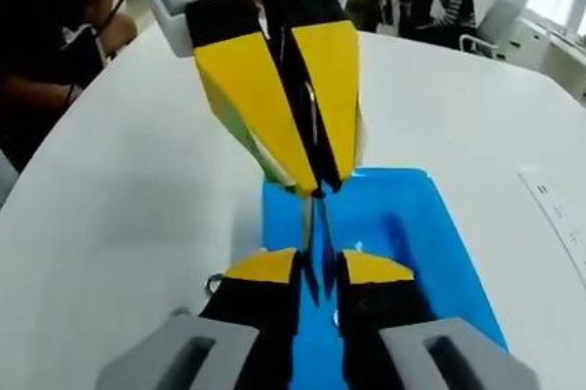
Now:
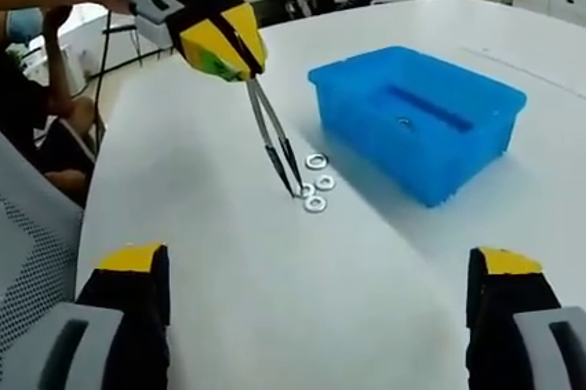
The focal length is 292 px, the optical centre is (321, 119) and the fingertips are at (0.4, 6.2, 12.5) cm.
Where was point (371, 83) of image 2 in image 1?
[374, 207]
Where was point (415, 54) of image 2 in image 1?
[435, 194]
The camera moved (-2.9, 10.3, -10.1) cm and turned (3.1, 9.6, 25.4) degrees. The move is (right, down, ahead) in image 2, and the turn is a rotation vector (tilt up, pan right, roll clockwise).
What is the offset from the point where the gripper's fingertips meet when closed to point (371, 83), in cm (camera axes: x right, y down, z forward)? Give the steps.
Match in image 1: (374, 207)
Lens distortion: small
Corrected for the turn = (374, 207) rotated by (-3.1, -9.6, -25.4) degrees = (362, 201)
Shift in y = 201 - 83 = 118 px
Pixels from centre = 201 - 119 = 82 px
Depth = (focal length × move down - pixels from centre × move ahead) / shift = (292 × 10.3 - 82 × (-10.1)) / 118 = (3007.6 - (-828.2)) / 118 = 3835.8 / 118 = 32.5 cm
Right of the camera = (x - centre x) × depth / focal length = (371 - 321) × 32.5 / 292 = 5.6 cm
Down from the camera = (y - centre y) × depth / focal length = (83 - 119) × 32.5 / 292 = -4.0 cm
From the fingertips = (right, down, depth) - fingertips = (5.6, -4.0, 32.5) - (0.4, 6.2, 12.5) = (5.2, -10.2, 20.0) cm
Would closing now pinch that exact spot? no
